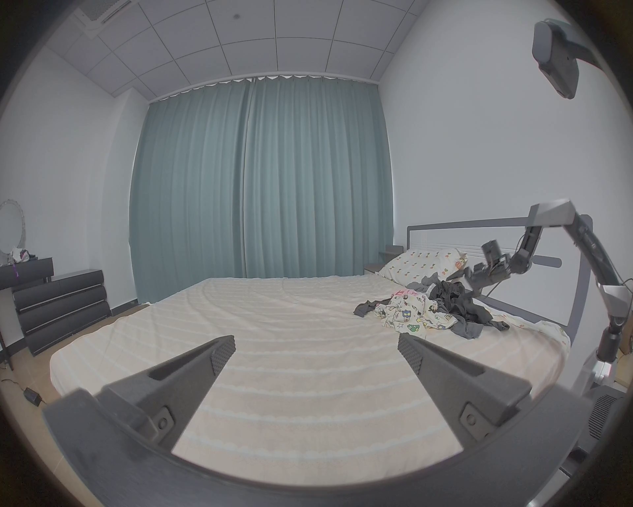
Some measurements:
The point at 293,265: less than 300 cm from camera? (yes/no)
yes
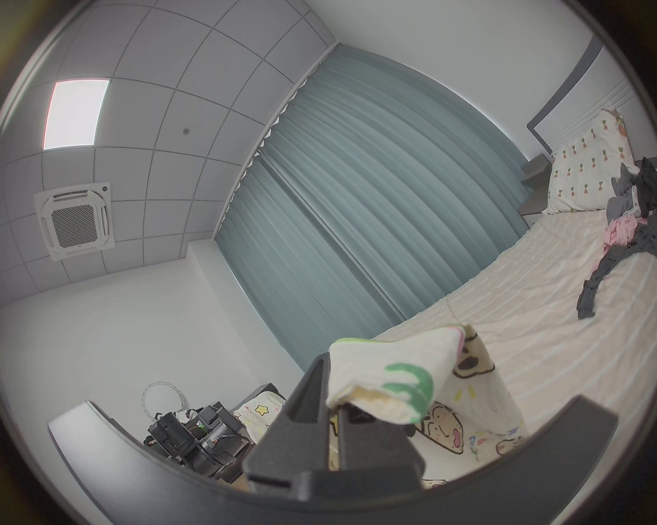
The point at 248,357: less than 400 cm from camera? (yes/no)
yes
